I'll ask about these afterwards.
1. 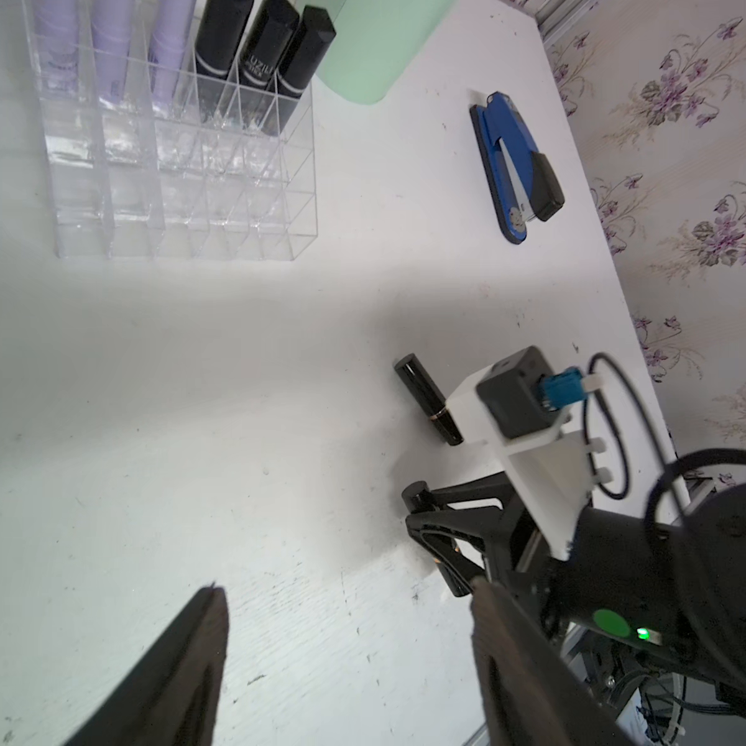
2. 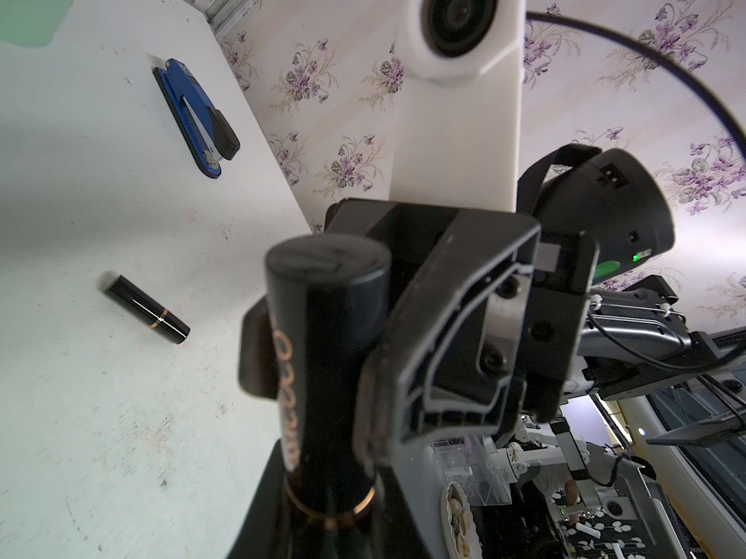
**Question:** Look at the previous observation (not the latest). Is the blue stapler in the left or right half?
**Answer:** right

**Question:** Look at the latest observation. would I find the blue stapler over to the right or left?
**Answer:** left

